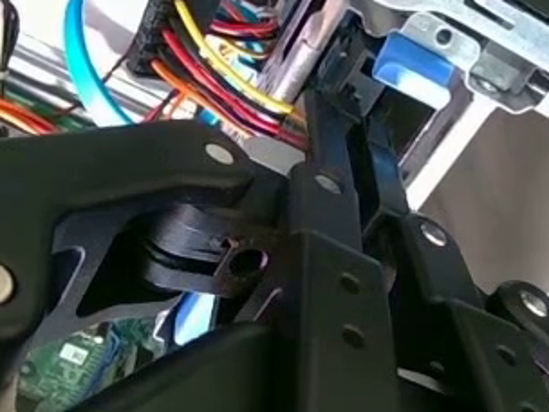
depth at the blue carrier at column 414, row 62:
0.147 m
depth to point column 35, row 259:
0.077 m
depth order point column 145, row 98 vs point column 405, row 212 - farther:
point column 145, row 98
